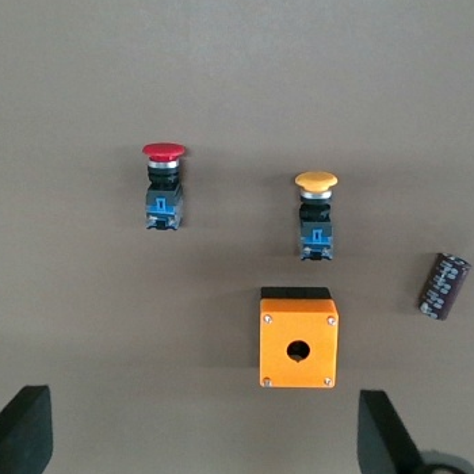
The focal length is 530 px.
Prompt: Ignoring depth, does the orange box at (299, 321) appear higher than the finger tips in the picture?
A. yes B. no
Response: A

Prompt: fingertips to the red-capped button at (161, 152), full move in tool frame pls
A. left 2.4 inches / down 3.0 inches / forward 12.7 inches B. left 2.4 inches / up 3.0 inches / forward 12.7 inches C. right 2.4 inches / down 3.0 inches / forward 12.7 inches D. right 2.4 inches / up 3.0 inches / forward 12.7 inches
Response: B

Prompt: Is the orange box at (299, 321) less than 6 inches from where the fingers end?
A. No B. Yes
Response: A

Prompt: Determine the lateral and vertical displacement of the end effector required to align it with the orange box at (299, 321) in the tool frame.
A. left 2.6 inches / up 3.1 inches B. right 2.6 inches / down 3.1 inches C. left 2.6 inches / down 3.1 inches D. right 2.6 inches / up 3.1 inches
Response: B

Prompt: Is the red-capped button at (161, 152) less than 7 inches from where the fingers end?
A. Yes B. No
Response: B

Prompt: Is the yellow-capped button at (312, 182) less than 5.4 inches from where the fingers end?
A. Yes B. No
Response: B

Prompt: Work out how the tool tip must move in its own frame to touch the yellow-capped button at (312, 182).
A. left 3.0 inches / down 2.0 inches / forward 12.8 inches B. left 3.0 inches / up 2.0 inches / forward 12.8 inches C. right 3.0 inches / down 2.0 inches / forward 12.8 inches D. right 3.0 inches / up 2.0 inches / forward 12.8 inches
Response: D

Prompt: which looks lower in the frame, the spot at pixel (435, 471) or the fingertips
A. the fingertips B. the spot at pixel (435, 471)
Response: B

